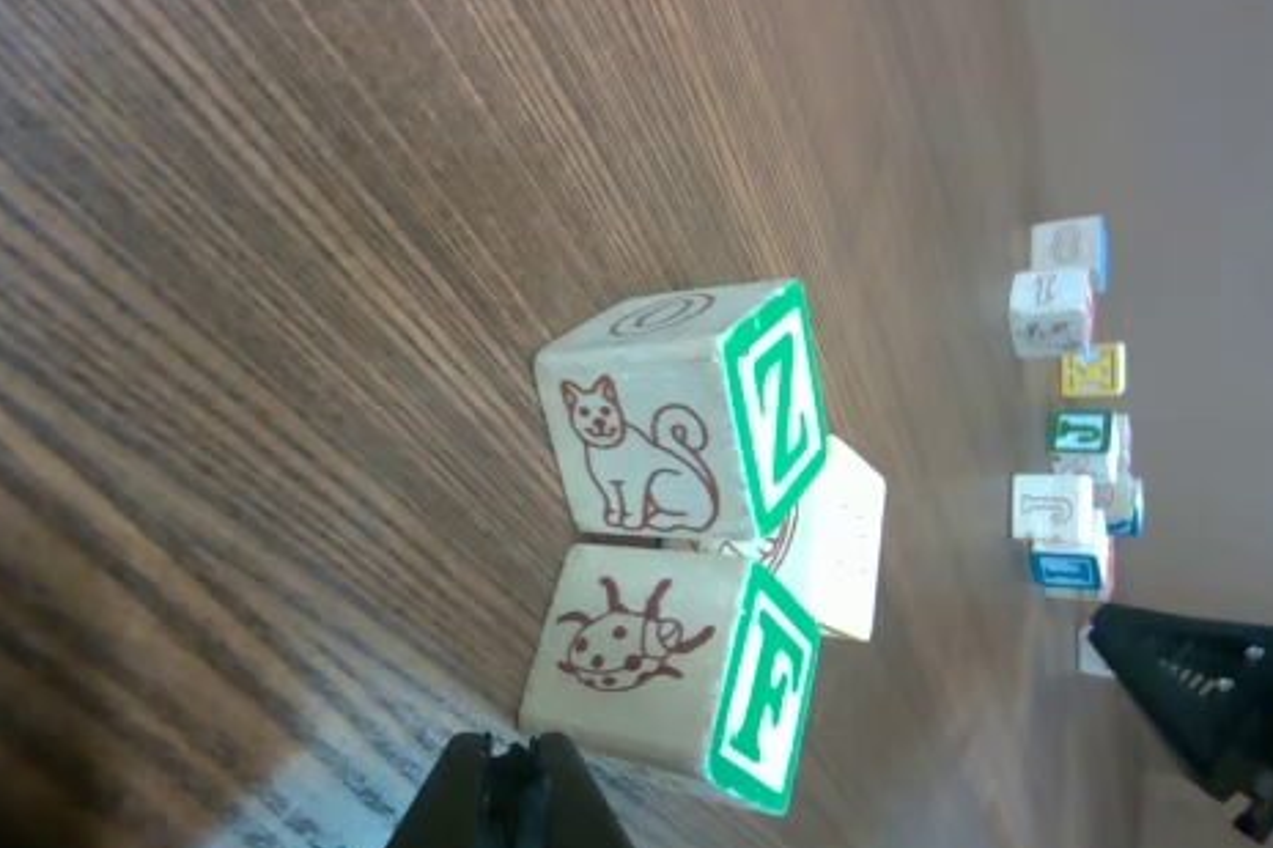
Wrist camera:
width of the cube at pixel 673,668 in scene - 4.0 cm
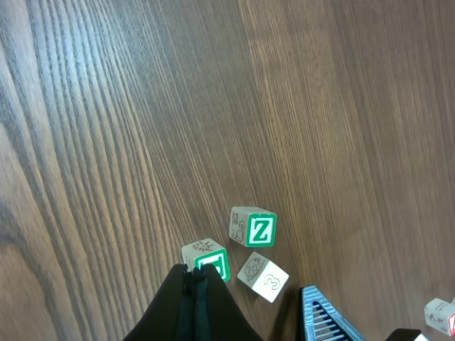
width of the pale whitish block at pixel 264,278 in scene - 3.9 cm
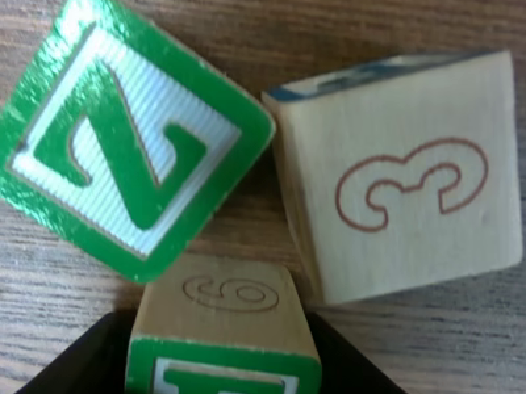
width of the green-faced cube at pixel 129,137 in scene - 2.9 cm
